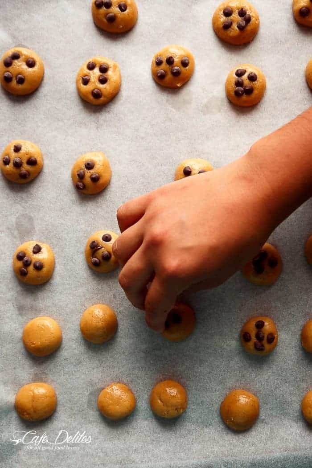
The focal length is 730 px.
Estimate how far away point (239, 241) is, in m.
0.390
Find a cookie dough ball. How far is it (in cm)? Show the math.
Position in the image: (98, 80)
Edges: (91, 103), (106, 58)
Apparent span = sqrt((106 - 91)**2 + (103 - 58)**2) = 47 px
Actual span ~ 3.2 cm
Distance = focal length * actual span / apparent span = 730 * 3.2 / 47 = 49.7 cm
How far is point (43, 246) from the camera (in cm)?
48.3
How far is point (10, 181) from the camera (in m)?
0.492
